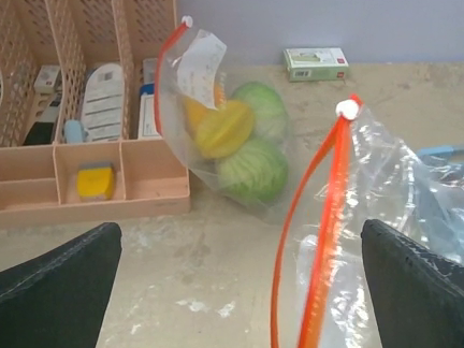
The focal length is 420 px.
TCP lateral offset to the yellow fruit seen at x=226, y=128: Left 0.036m
